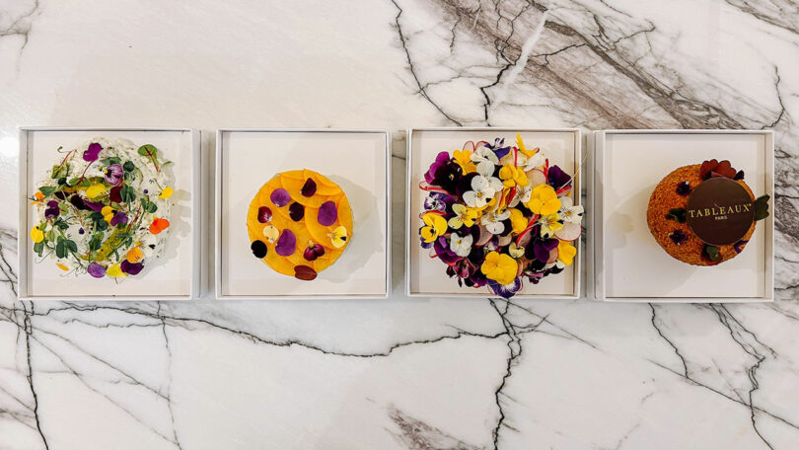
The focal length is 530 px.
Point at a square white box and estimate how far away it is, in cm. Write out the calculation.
Pixel: (178, 242)
Opposite edges: (20, 202), (201, 234)
Span in the image = √((201 - 20)² + (234 - 202)²) = 184 px
Real span ≈ 16.0 cm
Depth = focal length · real span / span in the image = 530 · 16.0 / 184 = 46.1 cm
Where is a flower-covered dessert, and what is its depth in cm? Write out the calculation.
Pixel: (498, 215)
Opposite edges: (421, 186), (575, 249)
Span in the image = √((575 - 421)² + (249 - 186)²) = 166 px
Real span ≈ 12.5 cm
Depth = focal length · real span / span in the image = 530 · 12.5 / 166 = 39.9 cm
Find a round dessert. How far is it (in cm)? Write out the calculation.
Pixel: (103, 208)
Opposite edges: (50, 258), (160, 155)
Span in the image = √((160 - 50)² + (258 - 155)²) = 151 px
Real span ≈ 12.4 cm
Depth = focal length · real span / span in the image = 530 · 12.4 / 151 = 43.5 cm
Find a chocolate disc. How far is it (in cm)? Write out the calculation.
Pixel: (719, 211)
Opposite edges: (694, 188), (744, 235)
Span in the image = √((744 - 694)² + (235 - 188)²) = 69 px
Real span ≈ 5.3 cm
Depth = focal length · real span / span in the image = 530 · 5.3 / 69 = 40.7 cm
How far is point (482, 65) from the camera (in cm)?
49.6
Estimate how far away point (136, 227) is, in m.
0.445
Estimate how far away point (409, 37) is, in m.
0.495
